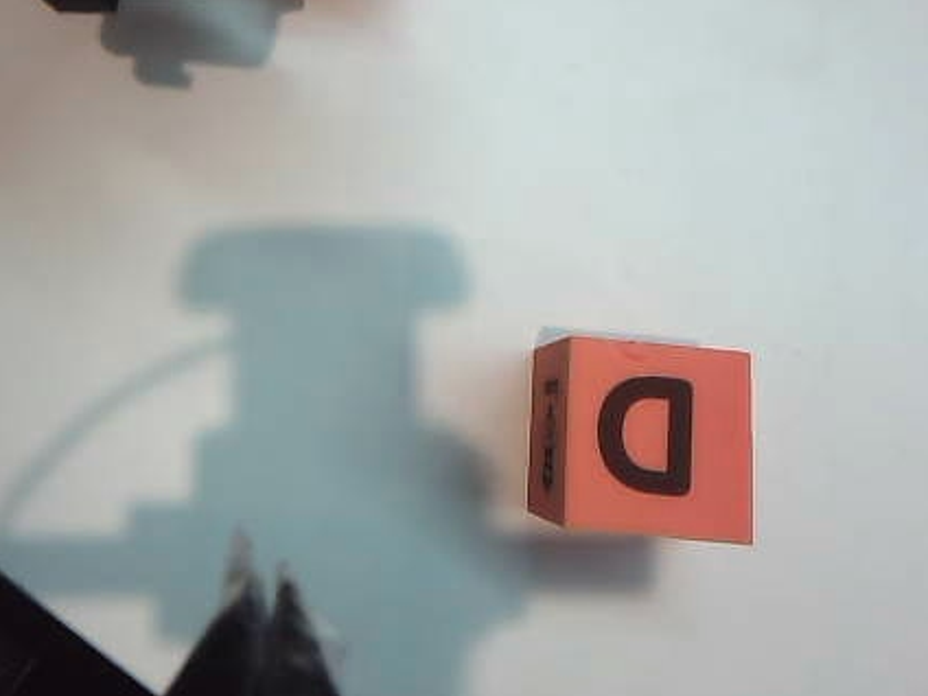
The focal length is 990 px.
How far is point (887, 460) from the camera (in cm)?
31.8
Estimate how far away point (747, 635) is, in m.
0.31
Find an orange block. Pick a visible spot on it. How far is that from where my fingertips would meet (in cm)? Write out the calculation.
Where the fingertips would meet: pixel (265, 605), depth ≈ 9.6 cm
Orange block: pixel (640, 423), depth ≈ 27.0 cm
Forward = object depth - fingertip depth = 27.0 - 9.6 = 17.4 cm
Right of the fingertips ≈ 8.5 cm
Down from the fingertips ≈ 1.8 cm
Straight-line distance = √(forward² + right² + down²) = √(17.4² + 8.5² + 1.8²) = 19.4 cm
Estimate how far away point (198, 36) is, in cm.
34.2
